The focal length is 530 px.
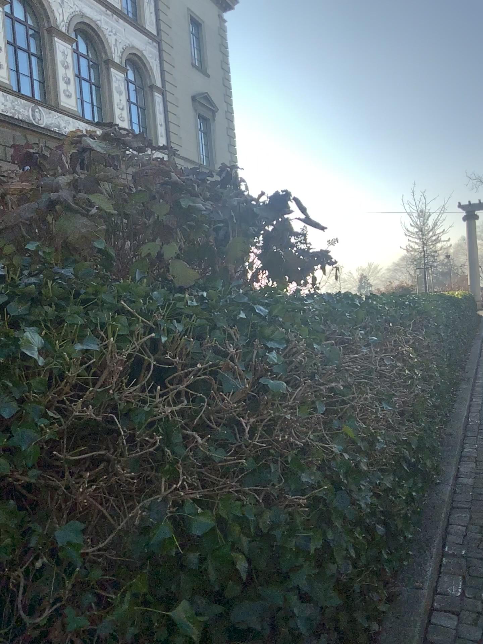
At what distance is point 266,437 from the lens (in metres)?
1.75

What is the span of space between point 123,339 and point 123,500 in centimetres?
45

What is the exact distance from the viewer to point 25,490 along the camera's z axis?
1494mm

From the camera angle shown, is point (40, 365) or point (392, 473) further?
point (392, 473)

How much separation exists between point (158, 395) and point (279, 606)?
2.20ft

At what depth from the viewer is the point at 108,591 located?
54.1 inches

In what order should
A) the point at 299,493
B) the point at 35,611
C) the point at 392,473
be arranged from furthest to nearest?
1. the point at 392,473
2. the point at 299,493
3. the point at 35,611

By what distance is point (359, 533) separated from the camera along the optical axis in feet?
6.59

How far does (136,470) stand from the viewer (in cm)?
143

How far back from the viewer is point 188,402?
1.74m

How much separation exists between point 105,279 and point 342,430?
40.1 inches

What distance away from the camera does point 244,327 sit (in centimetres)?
185

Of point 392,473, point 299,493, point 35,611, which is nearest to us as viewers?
point 35,611

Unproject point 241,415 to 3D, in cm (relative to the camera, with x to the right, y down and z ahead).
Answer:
(0, 32, 173)

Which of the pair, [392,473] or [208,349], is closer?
[208,349]

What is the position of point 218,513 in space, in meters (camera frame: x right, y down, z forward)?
(-0.06, 0.51, 1.36)

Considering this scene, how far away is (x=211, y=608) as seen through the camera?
4.31 feet

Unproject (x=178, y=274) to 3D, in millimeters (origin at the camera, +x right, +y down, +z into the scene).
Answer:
(-231, -152, 1991)

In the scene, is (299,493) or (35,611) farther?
(299,493)

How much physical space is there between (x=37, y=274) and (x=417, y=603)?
2.30 m

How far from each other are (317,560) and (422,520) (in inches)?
81.1

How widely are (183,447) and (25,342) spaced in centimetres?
55

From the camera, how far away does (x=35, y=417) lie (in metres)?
1.18
